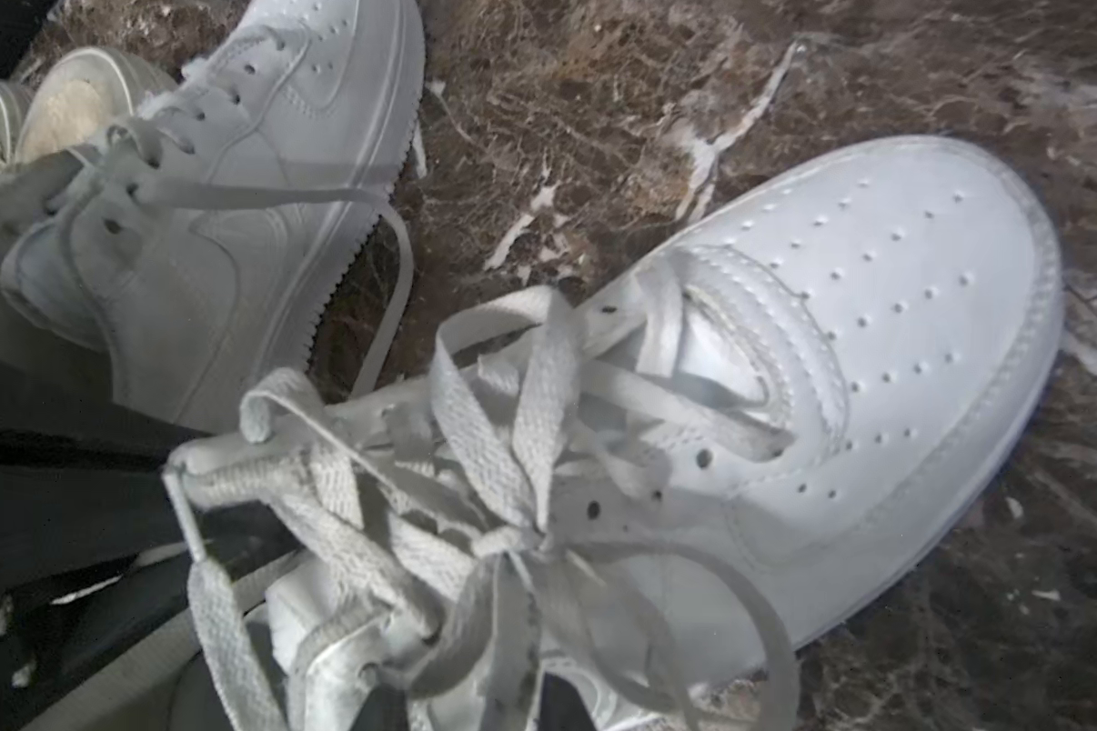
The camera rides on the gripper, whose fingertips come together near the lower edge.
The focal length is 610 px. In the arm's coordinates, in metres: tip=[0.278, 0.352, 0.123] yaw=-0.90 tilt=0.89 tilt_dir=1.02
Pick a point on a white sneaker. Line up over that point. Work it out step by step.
White sneaker: at (618, 508)
Where the gripper would land: (476, 707)
Error right in the picture ≈ 0.021 m
Error up in the picture ≈ 0.033 m
Picture right, in the arm's axes = (cos(yaw), sin(yaw)) = (cos(-0.90), sin(-0.90)) = (0.622, -0.783)
Picture up, in the arm's axes = (-sin(yaw), cos(yaw)) = (0.783, 0.622)
Move = error right * picture right + error up * picture up = 0.021 * (0.622, -0.783) + 0.033 * (0.783, 0.622) = (0.039, 0.004) m
Goal = tip + move = (0.278, 0.352) + (0.039, 0.004) = (0.317, 0.356) m
Length of the move = sqrt(0.039^2 + 0.004^2) = 0.039 m
Lined up already (within 0.02 m)? 0.039 >= 0.02, so no
